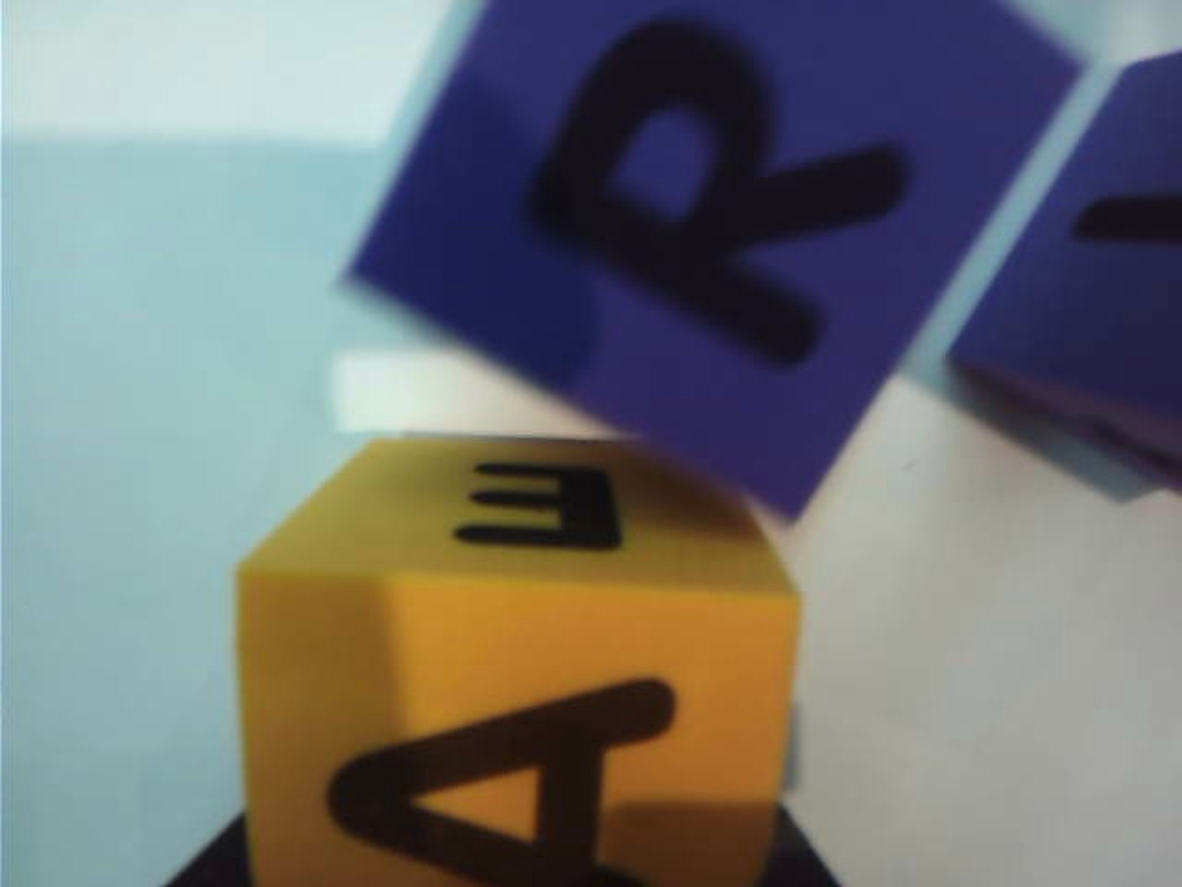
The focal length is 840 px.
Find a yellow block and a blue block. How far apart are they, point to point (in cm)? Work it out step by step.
Yellow block: at (519, 647), depth ≈ 7.0 cm
Blue block: at (699, 213), depth ≈ 7.1 cm
Difference in the image plane ≈ 4.0 cm
Depth difference = 7.1 − 7.0 = 0.1 cm
Straight-line distance = √(difference in the image plane² + depth difference²) = √(4.0² + 0.1²) = 4.0 cm
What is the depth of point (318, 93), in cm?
11.2
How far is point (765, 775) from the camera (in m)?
0.075
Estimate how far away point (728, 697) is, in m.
0.073
